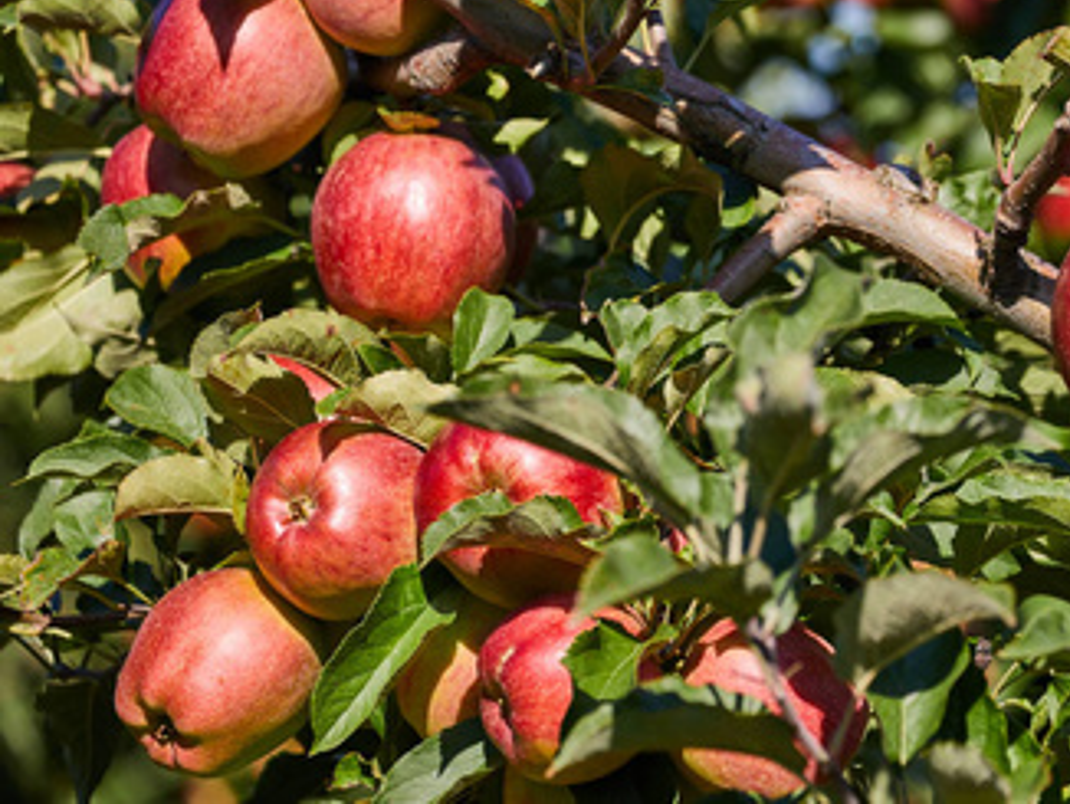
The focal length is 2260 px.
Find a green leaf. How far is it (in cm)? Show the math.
Pixel: (608, 444)
Edges: (448, 402), (730, 500)
Apparent size = √((730 - 448)² + (500 - 402)²) = 299 px
Actual size ≈ 8.1 cm
Depth = focal length · actual size / apparent size = 2260 · 8.1 / 299 = 61.2 cm
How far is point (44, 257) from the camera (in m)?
0.991
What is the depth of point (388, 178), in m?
0.863
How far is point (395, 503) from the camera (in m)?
0.781
